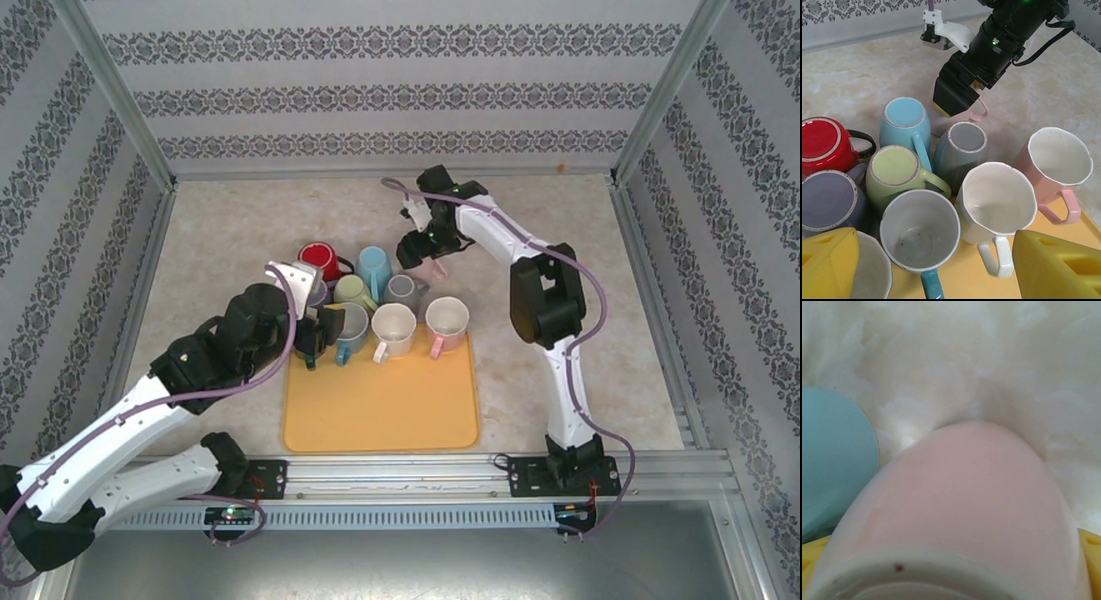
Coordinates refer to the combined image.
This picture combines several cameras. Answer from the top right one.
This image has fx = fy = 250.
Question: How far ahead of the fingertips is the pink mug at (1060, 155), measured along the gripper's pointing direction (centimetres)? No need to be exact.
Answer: Roughly 23 centimetres ahead of the tips.

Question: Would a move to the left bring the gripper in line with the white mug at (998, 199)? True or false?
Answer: False.

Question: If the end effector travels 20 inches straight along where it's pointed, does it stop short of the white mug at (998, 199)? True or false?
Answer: False.

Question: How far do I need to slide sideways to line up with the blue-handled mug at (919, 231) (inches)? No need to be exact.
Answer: For the blue-handled mug at (919, 231): 1 inch left.

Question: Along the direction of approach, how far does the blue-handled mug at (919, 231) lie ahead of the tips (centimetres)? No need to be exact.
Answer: Something like 18 centimetres.

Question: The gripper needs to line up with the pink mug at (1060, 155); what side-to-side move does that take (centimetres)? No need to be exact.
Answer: Approximately 17 centimetres right.

